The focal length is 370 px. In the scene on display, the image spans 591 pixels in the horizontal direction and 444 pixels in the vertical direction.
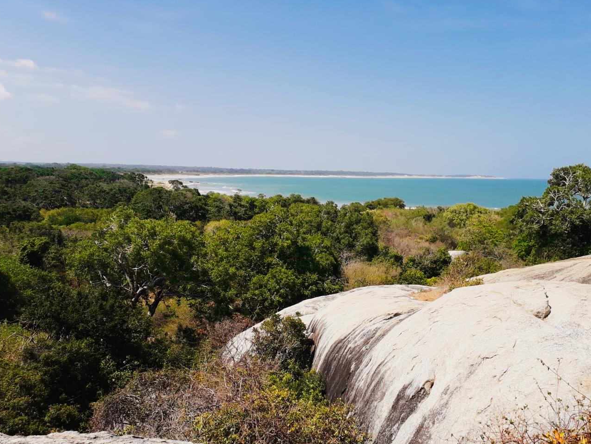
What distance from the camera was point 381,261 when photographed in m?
29.6

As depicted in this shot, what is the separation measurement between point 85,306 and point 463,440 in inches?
617

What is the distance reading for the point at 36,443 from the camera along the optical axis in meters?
4.94

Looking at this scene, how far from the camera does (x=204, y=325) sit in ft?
74.8

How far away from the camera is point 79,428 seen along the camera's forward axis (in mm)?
11308

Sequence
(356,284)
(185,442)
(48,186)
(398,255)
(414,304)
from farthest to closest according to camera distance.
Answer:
(48,186) > (398,255) > (356,284) > (414,304) > (185,442)

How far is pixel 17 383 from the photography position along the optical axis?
1138 centimetres

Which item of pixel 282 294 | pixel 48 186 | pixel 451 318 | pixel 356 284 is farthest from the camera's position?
pixel 48 186

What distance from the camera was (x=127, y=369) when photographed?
564 inches

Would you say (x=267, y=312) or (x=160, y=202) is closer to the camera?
(x=267, y=312)

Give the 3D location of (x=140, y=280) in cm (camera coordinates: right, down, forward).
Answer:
(-1008, 389, 2484)

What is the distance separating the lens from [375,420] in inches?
310

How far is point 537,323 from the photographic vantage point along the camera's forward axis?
7.13 meters

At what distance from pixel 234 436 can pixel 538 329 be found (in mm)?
6265

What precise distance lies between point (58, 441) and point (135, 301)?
63.2ft

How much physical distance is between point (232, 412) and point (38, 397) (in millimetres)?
7659

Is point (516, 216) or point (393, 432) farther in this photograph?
point (516, 216)

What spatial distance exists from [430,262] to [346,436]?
22.4 m

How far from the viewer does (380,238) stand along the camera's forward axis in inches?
1736

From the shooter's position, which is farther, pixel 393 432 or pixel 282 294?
pixel 282 294

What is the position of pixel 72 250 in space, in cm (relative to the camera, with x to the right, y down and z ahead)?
(-1530, 202, 2641)

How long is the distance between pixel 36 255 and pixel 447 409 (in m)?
32.4

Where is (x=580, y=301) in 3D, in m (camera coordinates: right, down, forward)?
(6.28, 1.75, 7.72)
